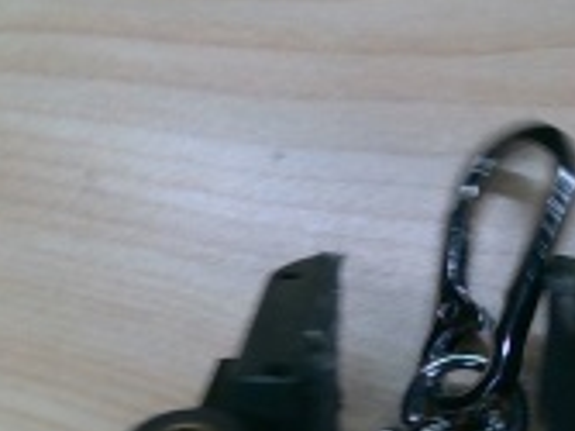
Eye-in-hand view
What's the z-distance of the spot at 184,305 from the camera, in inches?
4.8 inches

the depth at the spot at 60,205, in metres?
0.135 metres

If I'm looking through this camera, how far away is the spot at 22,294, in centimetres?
12.9 centimetres

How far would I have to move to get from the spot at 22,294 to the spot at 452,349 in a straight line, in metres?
0.073 metres

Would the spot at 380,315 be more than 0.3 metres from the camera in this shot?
no

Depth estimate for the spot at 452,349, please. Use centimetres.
9.7 centimetres

